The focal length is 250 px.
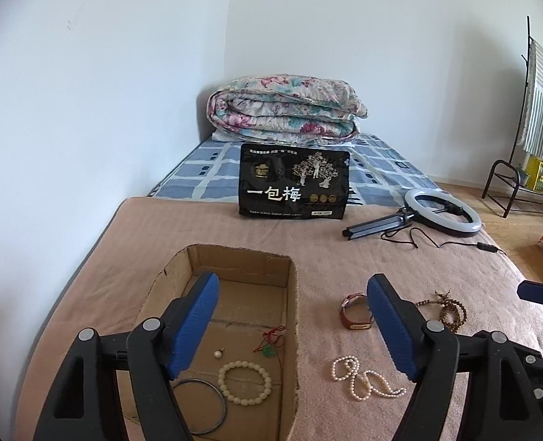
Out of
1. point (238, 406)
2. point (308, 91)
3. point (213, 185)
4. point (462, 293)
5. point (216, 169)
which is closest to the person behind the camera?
point (238, 406)

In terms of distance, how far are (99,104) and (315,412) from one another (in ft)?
2.087

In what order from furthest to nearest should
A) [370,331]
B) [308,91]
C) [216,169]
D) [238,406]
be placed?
[308,91]
[216,169]
[370,331]
[238,406]

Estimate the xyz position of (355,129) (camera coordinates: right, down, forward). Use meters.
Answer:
(0.399, -0.436, 1.072)

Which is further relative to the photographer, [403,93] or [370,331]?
[403,93]

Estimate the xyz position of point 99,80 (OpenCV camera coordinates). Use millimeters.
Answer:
(-369, -283, 356)

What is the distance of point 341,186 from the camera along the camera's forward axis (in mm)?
512

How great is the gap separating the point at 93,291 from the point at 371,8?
6.201 ft

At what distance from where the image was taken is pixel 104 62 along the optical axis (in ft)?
1.141

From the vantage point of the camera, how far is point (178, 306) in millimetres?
90

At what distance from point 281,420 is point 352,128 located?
1160mm

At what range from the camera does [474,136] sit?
142.2 centimetres

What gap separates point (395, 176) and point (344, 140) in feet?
1.208

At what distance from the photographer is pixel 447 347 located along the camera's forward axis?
57 millimetres

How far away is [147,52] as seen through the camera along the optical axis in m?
0.496

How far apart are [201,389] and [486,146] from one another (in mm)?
2455

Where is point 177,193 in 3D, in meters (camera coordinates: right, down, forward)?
(-0.265, -0.073, 0.650)

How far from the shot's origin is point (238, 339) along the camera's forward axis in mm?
284

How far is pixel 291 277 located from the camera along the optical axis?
1.062 feet

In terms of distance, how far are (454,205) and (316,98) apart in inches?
28.34

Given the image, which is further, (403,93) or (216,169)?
(403,93)

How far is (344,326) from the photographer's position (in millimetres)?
307

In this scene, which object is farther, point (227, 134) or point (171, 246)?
point (227, 134)
